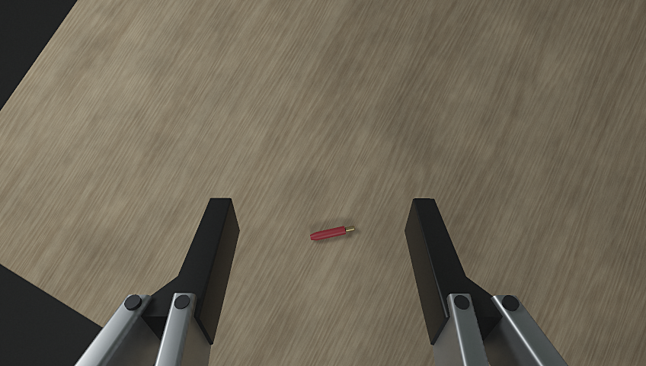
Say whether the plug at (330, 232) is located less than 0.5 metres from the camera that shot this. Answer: Yes
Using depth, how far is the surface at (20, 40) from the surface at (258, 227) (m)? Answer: That's roughly 1.352 metres.
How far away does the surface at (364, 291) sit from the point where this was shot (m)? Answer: I'd say 0.367 metres.
